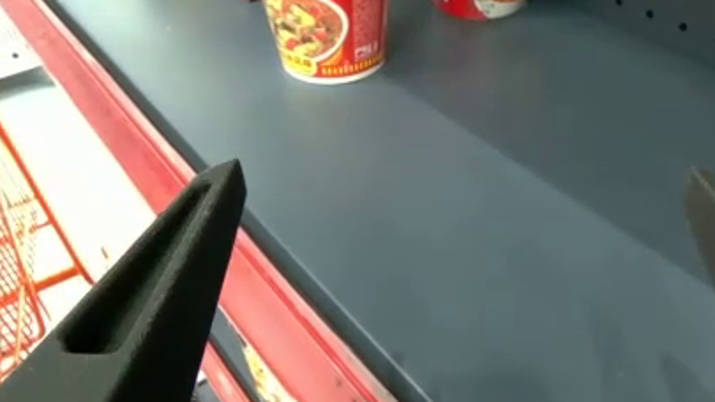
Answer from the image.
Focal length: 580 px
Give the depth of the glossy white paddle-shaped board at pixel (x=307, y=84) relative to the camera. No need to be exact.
I don't see the glossy white paddle-shaped board anywhere in the frame.

The spot at (x=537, y=32) or the grey shelf board at pixel (x=535, y=235), farther from camera?
Between the spot at (x=537, y=32) and the grey shelf board at pixel (x=535, y=235), the greater distance from the camera belongs to the spot at (x=537, y=32).

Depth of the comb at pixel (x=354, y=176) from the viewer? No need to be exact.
This photo doesn't show any comb.

